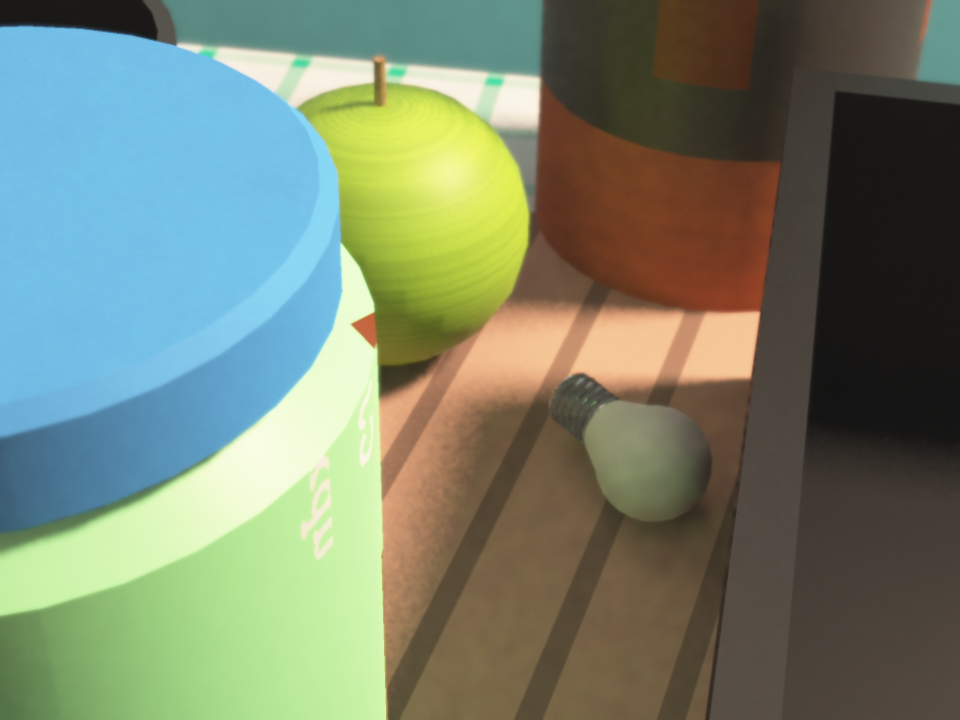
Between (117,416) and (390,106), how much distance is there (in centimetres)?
19.6

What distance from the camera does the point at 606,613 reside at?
304 mm

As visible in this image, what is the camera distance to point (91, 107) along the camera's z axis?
0.623ft

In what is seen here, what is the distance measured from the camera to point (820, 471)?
1.089 feet

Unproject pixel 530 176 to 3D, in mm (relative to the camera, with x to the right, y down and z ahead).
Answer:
(13, -48, 430)

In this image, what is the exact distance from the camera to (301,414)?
6.78 inches

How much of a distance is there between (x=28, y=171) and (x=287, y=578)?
52 mm

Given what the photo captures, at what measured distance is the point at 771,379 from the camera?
0.238 metres

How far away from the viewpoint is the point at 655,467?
12.17 inches

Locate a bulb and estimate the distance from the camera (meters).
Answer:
(635, 449), 0.311 meters

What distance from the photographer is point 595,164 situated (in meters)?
0.373

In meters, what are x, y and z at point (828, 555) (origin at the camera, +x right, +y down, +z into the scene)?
(0.066, 0.037, 0.312)

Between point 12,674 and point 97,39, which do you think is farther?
point 97,39

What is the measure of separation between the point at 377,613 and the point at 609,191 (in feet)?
0.613

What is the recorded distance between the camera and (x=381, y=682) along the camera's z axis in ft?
0.706

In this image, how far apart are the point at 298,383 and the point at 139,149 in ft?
0.108

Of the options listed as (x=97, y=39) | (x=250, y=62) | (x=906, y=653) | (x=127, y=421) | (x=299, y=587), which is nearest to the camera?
(x=127, y=421)

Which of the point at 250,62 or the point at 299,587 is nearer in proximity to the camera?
the point at 299,587
